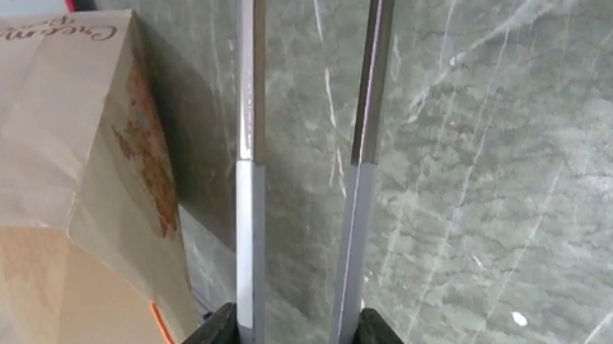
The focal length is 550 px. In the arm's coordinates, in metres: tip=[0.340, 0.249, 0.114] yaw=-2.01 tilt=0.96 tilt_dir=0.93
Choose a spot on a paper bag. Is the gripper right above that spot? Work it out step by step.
Paper bag: pixel (1, 212)
Where the gripper would land: (549, 189)
Gap right in the image: about -0.178 m
Gap up in the image: about -0.048 m
Image right, in the arm's axes = (cos(yaw), sin(yaw)) = (cos(-2.01), sin(-2.01)) = (-0.425, -0.905)
Image up, in the arm's axes = (-sin(yaw), cos(yaw)) = (0.905, -0.425)
Move = gap right * image right + gap up * image up = -0.178 * (-0.425, -0.905) + (-0.048) * (0.905, -0.425) = (0.032, 0.181) m
Target = tip + move = (0.340, 0.249) + (0.032, 0.181) = (0.372, 0.430) m
Distance to move = sqrt(0.032^2 + 0.181^2) = 0.184 m
Lined up (within 0.02 m)? 0.184 >= 0.02, so no
